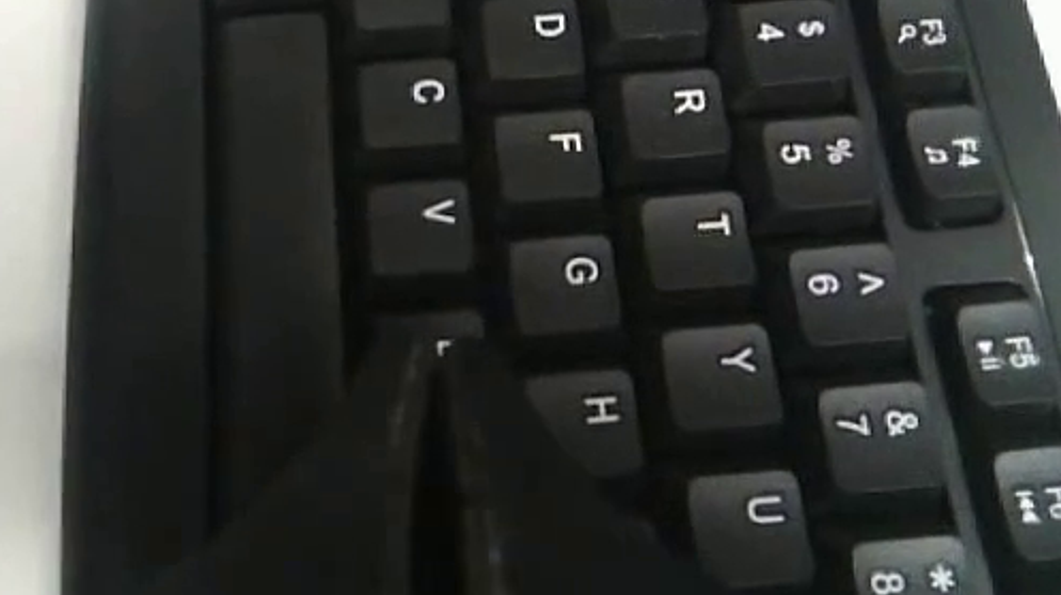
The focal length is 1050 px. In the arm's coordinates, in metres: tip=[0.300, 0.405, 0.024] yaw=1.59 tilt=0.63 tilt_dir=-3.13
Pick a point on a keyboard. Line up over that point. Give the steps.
Keyboard: pixel (588, 39)
Where the gripper would land: (426, 474)
Error right in the picture: about 0.024 m
Error up in the picture: about 0.064 m
Picture right, in the arm's axes = (cos(yaw), sin(yaw)) = (cos(1.59), sin(1.59)) = (-0.019, 1.000)
Picture up, in the arm's axes = (-sin(yaw), cos(yaw)) = (-1.000, -0.019)
Move = error right * picture right + error up * picture up = 0.024 * (-0.019, 1.000) + 0.064 * (-1.000, -0.019) = (-0.064, 0.023) m
Goal = tip + move = (0.300, 0.405) + (-0.064, 0.023) = (0.236, 0.428) m
Length of the move = sqrt((-0.064)^2 + 0.023^2) = 0.068 m
Lined up before moving (within 0.02 m)? 0.068 >= 0.02, so no
